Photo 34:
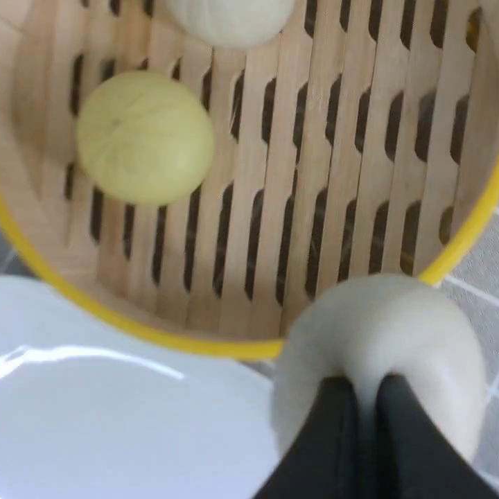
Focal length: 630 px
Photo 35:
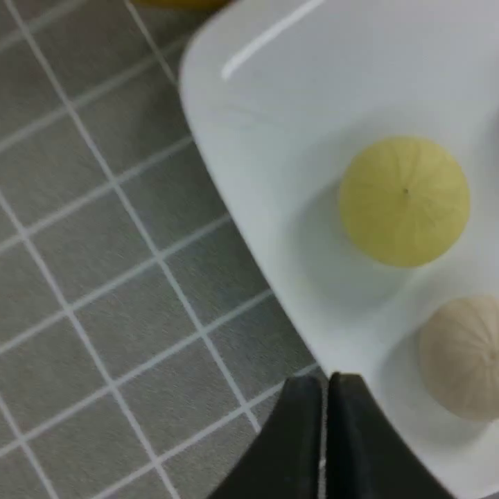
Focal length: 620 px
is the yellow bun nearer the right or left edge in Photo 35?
right

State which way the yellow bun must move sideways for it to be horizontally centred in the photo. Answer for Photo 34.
right

